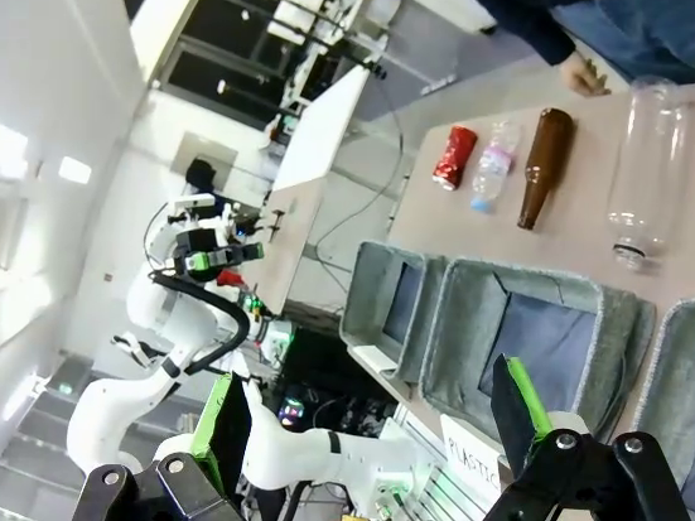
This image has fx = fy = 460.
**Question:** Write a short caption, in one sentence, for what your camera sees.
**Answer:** A can and several bottles sit on a table beside grey fabric bins, with a white robot arm in the background.

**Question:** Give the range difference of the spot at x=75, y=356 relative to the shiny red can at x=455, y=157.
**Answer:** 4.24 m behind.

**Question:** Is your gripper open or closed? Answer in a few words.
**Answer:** It is open.

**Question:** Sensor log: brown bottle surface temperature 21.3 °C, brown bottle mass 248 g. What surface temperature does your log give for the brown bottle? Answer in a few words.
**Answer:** 21.3 °C

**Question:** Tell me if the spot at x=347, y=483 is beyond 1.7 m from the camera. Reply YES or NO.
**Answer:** NO

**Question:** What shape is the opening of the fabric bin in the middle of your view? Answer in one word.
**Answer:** Rectangular

